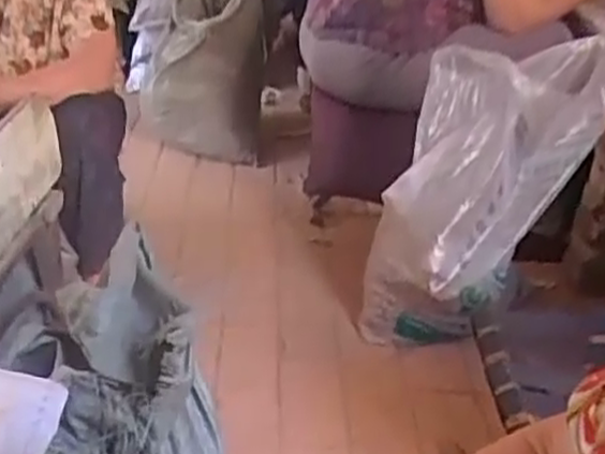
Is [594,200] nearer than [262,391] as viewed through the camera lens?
No

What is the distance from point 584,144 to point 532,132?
0.104 meters

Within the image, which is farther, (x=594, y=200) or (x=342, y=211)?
(x=342, y=211)

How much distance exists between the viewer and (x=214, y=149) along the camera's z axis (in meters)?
2.948

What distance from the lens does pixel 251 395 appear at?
5.220 ft

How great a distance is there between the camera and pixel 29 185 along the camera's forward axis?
1.174 m

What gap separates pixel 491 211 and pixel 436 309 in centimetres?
23.3

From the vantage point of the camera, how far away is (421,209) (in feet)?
5.429

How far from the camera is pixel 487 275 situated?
5.102 feet

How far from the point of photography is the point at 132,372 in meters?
0.826

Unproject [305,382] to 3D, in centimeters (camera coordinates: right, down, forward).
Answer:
(0.4, 27.6, 143.9)

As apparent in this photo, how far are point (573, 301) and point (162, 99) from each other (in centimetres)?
118.9

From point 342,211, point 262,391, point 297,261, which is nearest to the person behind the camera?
point 262,391

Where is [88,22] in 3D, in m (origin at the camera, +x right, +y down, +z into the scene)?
(-0.374, -0.356, 1.417)

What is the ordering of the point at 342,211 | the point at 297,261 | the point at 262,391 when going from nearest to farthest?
the point at 262,391 < the point at 297,261 < the point at 342,211

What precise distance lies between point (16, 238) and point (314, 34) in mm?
970

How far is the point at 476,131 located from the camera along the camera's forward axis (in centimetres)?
158.4

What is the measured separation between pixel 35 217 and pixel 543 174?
35.89 inches

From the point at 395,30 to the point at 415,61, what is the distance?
9.6 cm

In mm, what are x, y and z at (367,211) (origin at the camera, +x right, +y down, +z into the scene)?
(151, -32, 2072)

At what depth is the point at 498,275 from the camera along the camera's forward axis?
5.136ft

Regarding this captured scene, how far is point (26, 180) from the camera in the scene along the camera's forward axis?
1.159 meters
